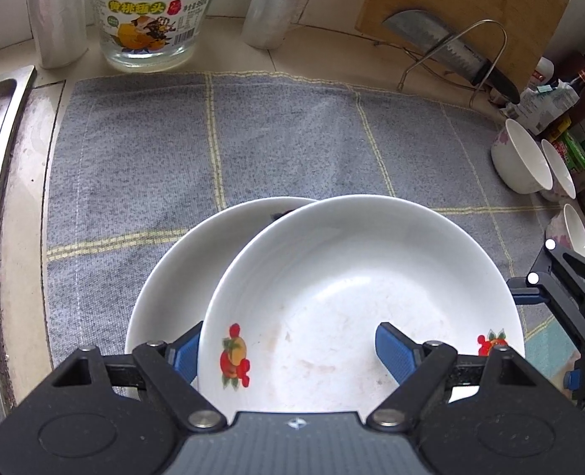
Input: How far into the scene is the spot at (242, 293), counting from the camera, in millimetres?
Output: about 142 millimetres
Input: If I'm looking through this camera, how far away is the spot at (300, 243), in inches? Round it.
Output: about 6 inches
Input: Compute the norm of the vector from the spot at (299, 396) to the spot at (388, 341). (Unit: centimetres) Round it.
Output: about 6 centimetres
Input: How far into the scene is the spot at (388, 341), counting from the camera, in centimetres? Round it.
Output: about 13 centimetres
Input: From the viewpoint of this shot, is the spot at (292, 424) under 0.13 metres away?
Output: yes
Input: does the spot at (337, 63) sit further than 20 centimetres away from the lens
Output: yes
